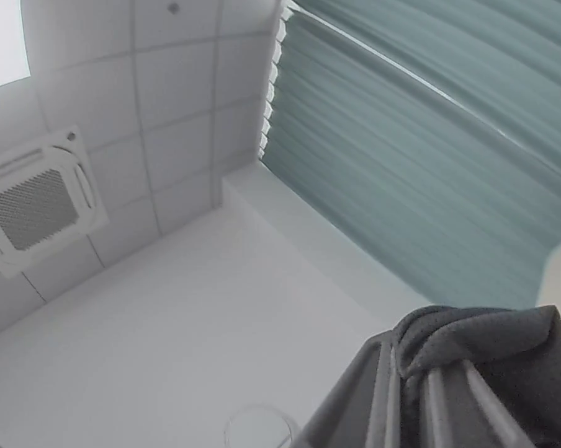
Operator: What's the distance to the spot at <234, 300> from the camera position? (Unit: metres) Round it.
Robot: 2.9 m
Operator: Where along the depth axis is the spot at <288, 28>, counting from the camera? (Unit: metres) Round it.
Robot: 2.3 m
Operator: Checking: how far is the spot at <501, 224> from my camera right now? (Unit: metres) Round it.
Robot: 1.8 m
Operator: Can you tell me which is farther away, the spot at <460, 274> or the spot at <302, 326>?
Robot: the spot at <302, 326>
